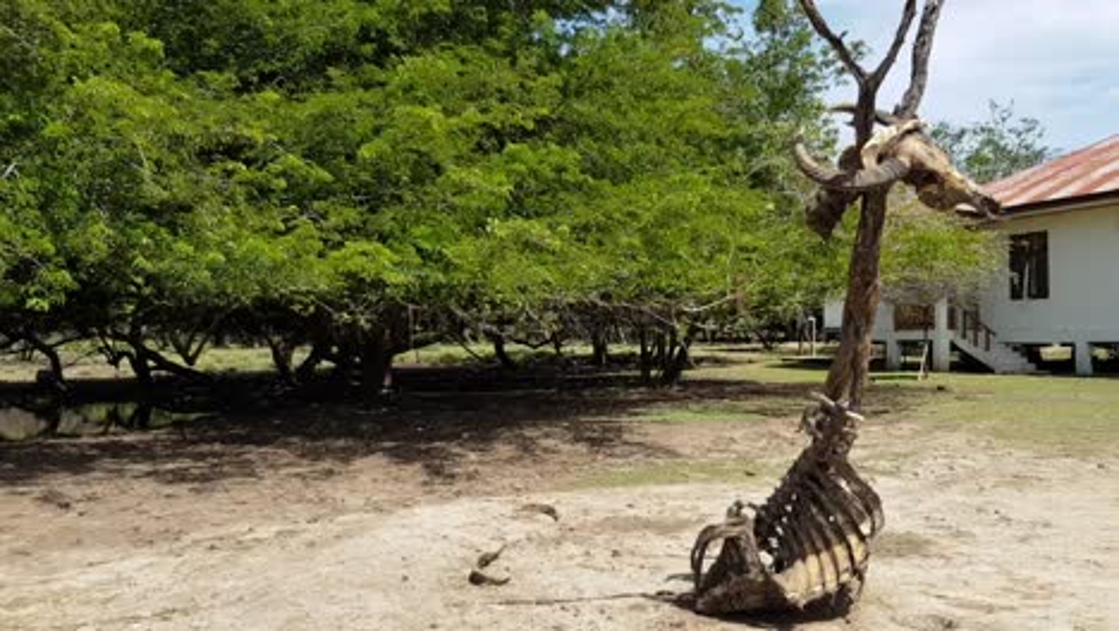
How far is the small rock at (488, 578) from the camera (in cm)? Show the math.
Edges: (467, 576), (509, 582)
Real size ≈ 25.2 cm
Size in the image = √((509 − 467)² + (582 − 576)²) = 42 px
Focal length ≈ 1160 px
Depth = focal length × real size ÷ size in the image = 1160 × 25.2 ÷ 42 = 696.0 cm
